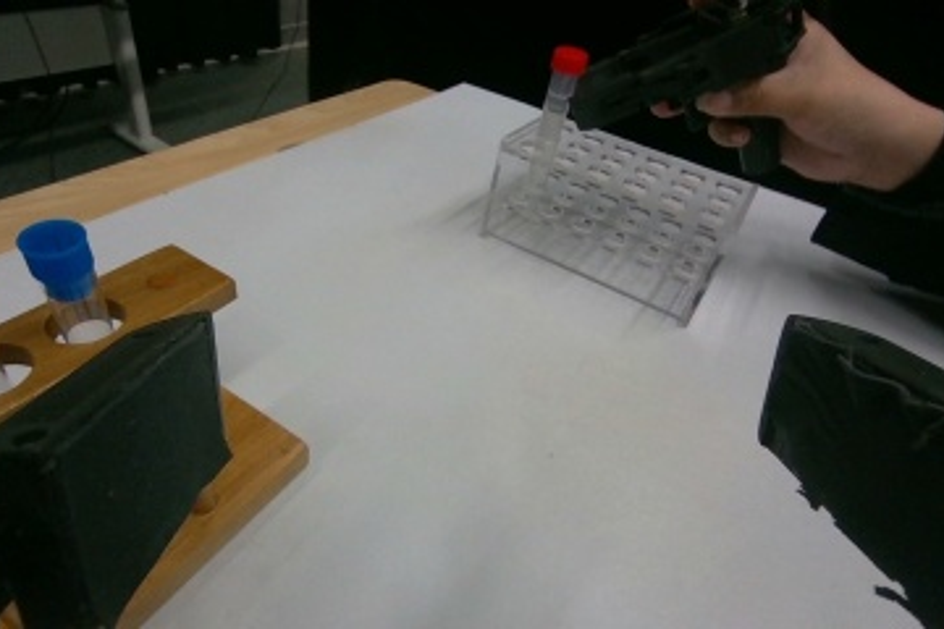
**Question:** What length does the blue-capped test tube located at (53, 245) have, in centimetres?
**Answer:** 3.9 centimetres

